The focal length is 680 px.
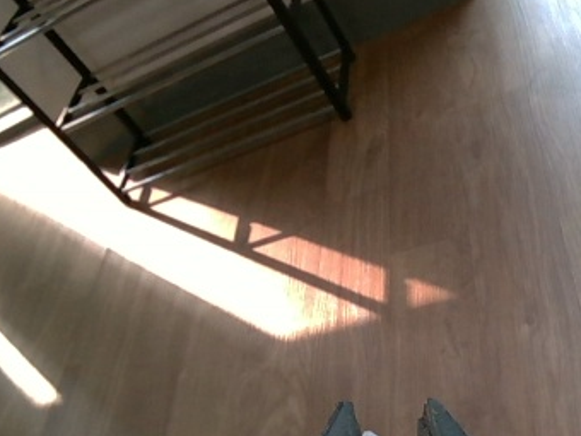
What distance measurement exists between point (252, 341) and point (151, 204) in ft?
1.56

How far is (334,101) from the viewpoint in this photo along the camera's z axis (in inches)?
42.77

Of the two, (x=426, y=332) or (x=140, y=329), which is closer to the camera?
(x=426, y=332)

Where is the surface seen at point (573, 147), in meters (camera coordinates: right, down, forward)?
(0.347, -0.086, 0.819)

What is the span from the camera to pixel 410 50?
1.19 m

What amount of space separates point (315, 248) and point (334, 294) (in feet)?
0.32

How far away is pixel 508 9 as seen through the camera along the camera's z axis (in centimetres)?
110.8

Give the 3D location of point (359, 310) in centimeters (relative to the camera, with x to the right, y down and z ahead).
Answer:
(8.5, 11.3, 82.2)

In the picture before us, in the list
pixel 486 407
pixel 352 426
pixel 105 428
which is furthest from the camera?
pixel 105 428

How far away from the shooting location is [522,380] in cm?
64.7

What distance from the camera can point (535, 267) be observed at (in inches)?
28.70

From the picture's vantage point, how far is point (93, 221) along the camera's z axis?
134.2 centimetres

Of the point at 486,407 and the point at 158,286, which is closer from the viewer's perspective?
the point at 486,407

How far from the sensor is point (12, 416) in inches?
40.98

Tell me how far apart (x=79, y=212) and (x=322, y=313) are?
2.377 feet

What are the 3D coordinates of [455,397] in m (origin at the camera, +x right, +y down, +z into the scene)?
(0.168, 0.183, 0.672)

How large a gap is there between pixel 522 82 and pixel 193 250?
556 millimetres

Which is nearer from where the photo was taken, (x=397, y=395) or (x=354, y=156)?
(x=397, y=395)

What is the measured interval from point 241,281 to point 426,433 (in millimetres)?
895

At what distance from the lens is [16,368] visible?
1.12 metres

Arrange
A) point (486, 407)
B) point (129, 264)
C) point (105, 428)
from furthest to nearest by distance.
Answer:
1. point (129, 264)
2. point (105, 428)
3. point (486, 407)

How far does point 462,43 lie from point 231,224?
0.48 m

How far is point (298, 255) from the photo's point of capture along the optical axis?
0.95 meters
